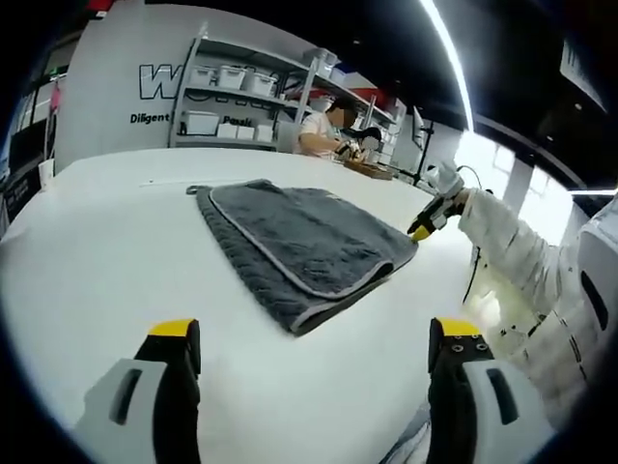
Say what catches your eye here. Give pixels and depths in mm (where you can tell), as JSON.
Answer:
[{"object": "grey folded towel", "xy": [301, 244], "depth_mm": 269}, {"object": "person", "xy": [323, 130], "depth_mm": 1480}, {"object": "white table", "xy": [87, 261]}]

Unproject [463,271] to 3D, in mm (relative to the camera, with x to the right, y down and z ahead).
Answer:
(351, 91, 374)

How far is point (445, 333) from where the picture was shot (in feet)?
0.26

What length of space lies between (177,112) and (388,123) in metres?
4.48

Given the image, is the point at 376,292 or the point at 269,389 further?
the point at 376,292

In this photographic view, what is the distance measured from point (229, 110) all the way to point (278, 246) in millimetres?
2808

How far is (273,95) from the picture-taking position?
2531mm

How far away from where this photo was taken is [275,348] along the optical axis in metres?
0.15

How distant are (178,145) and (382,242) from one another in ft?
8.17

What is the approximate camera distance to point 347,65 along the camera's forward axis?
305.3 centimetres

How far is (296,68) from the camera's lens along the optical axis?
2.05 metres

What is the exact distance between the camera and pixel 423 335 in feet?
0.63

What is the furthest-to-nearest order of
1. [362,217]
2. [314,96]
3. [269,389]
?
[314,96] → [362,217] → [269,389]

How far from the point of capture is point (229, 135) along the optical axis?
2.06m

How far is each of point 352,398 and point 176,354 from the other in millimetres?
132

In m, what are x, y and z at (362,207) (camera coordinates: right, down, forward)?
(0.144, -0.072, 0.581)

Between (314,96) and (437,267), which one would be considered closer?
(437,267)

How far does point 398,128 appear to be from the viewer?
424.2cm
